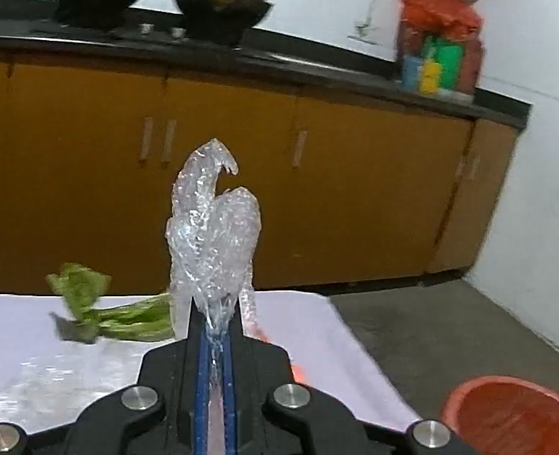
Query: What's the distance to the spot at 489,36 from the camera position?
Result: Approximately 183 cm
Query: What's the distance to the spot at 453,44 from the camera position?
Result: Approximately 177 cm
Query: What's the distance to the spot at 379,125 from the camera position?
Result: Approximately 137 cm
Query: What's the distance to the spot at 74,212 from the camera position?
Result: Approximately 106 cm
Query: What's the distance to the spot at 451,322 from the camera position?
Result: Approximately 164 cm
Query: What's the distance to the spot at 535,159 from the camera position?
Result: Approximately 168 cm
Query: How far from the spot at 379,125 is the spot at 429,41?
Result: Approximately 77 cm
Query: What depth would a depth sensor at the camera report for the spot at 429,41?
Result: Approximately 181 cm
